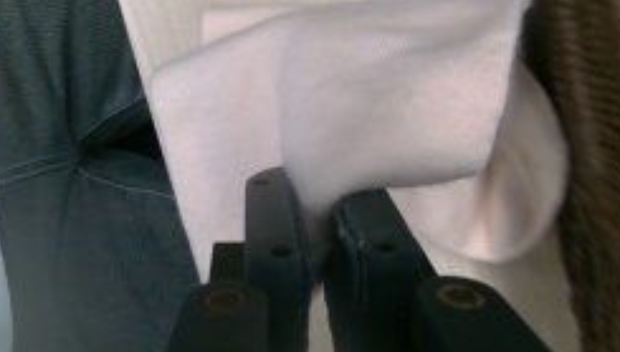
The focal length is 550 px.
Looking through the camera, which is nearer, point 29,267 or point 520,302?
point 520,302

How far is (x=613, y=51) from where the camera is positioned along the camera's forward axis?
141mm

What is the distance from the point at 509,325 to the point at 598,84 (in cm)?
11.4

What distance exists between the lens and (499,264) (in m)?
0.261

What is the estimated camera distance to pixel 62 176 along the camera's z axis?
15.37 inches

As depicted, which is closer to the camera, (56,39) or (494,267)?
(494,267)

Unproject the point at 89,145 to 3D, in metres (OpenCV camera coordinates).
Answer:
(-0.172, -0.024, 0.416)

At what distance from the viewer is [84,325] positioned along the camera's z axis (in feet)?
1.269

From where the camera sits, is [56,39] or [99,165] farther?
[99,165]

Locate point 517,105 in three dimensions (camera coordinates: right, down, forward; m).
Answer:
(0.088, -0.031, 0.245)

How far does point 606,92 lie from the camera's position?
153 mm

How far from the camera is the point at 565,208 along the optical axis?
23.9 centimetres

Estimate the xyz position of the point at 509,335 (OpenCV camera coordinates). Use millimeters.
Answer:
(23, 18, 65)

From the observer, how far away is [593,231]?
0.672 feet

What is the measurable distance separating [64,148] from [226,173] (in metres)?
0.286

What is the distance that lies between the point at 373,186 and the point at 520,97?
0.164 meters

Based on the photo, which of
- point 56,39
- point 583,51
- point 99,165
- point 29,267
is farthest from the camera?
point 99,165

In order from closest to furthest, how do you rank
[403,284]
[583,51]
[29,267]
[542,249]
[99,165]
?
1. [403,284]
2. [583,51]
3. [542,249]
4. [29,267]
5. [99,165]

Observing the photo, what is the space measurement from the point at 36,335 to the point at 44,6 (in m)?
0.234

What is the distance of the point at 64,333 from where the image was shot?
0.388m

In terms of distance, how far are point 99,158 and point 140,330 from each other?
13.7 centimetres

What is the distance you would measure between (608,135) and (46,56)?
0.331m

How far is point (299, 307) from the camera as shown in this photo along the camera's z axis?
81 mm
